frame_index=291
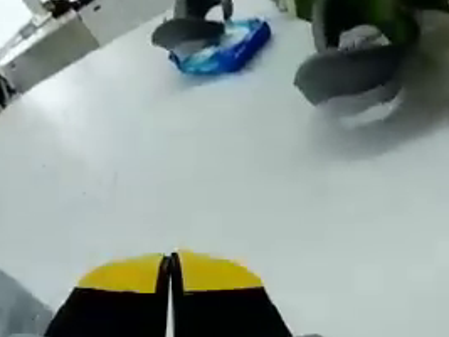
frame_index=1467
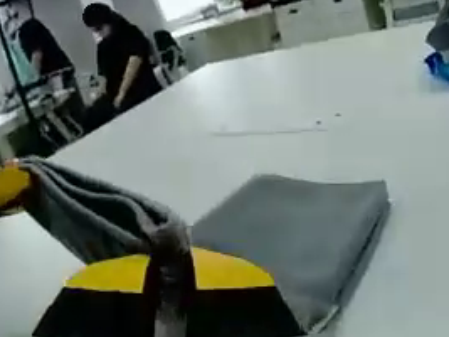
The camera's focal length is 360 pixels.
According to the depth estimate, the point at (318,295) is 0.251 metres from the camera.
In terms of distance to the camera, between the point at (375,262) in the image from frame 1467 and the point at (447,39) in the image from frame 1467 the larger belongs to the point at (447,39) in the image from frame 1467.
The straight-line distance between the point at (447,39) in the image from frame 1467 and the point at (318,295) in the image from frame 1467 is 0.449 metres.
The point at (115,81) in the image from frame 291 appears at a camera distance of 0.713 metres.
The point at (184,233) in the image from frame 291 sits 0.322 metres from the camera.
